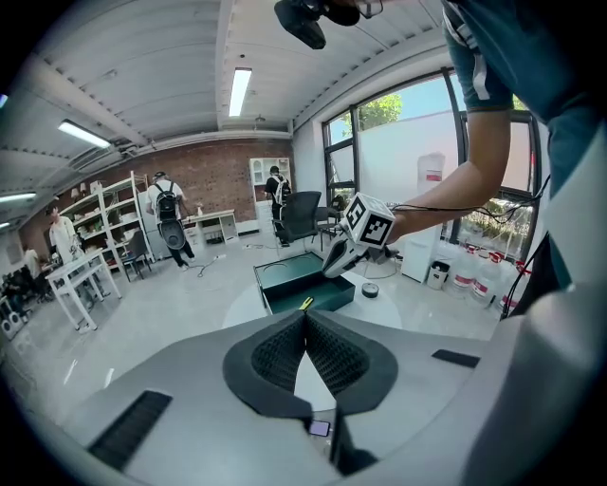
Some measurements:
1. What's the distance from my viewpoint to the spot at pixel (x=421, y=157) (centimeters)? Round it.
122
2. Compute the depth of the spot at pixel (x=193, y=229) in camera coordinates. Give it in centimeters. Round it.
288
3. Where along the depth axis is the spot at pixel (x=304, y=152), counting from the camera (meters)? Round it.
3.56
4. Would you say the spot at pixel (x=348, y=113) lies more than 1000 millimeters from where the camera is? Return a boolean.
true
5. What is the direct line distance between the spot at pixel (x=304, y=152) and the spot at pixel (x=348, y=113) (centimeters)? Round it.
150
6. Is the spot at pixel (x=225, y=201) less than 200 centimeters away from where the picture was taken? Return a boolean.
false
